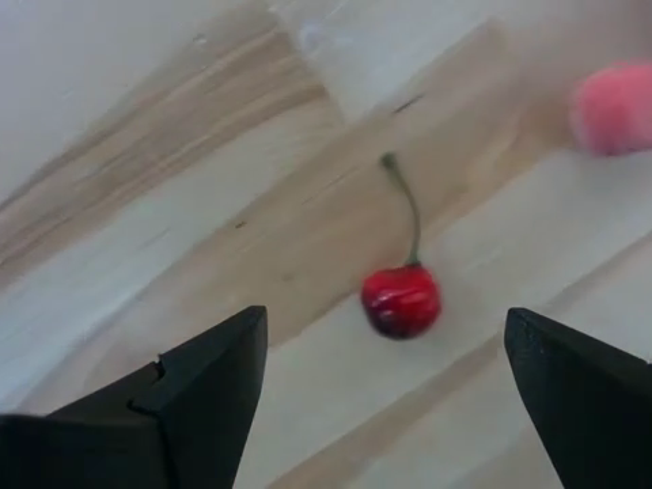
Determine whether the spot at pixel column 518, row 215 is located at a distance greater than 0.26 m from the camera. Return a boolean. false
